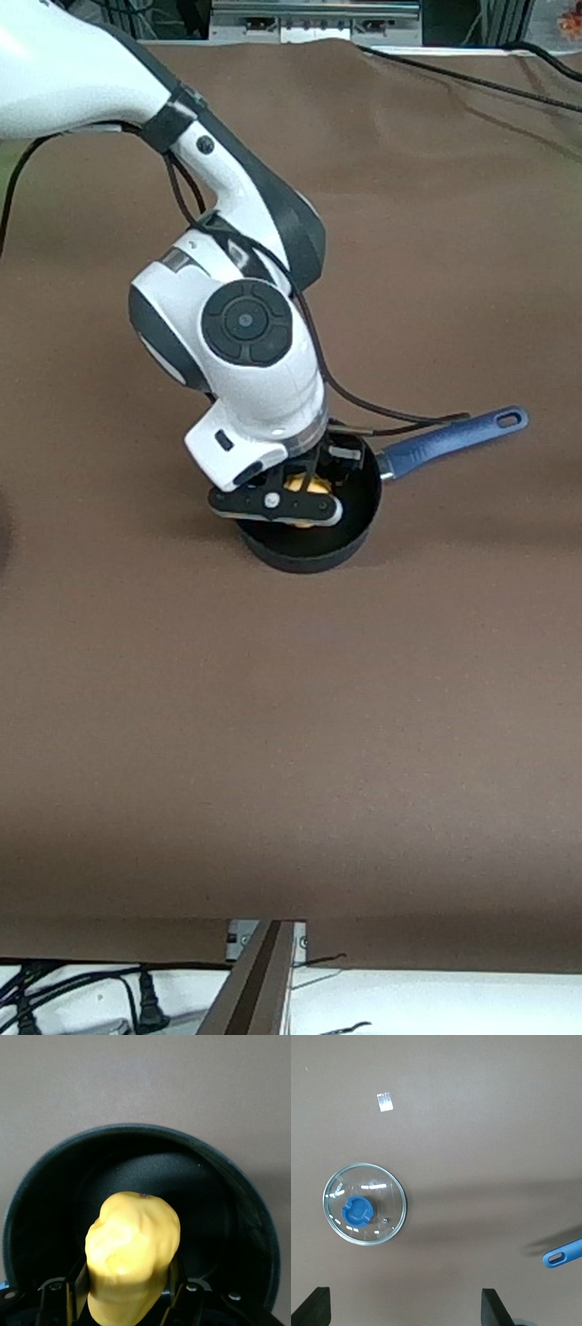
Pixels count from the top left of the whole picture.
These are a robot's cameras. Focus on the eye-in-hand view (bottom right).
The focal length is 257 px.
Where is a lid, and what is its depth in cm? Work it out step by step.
Position in the image: (364, 1212)
Opposite edges: (346, 1167), (383, 1241)
Span in pixels = √((383 - 346)² + (1241 - 1167)²) = 83 px
Actual span ≈ 16.9 cm
Depth = focal length · actual span / span in pixels = 257 · 16.9 / 83 = 52.3 cm
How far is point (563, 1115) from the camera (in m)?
0.46
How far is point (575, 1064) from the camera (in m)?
0.44
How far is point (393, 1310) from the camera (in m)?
0.57
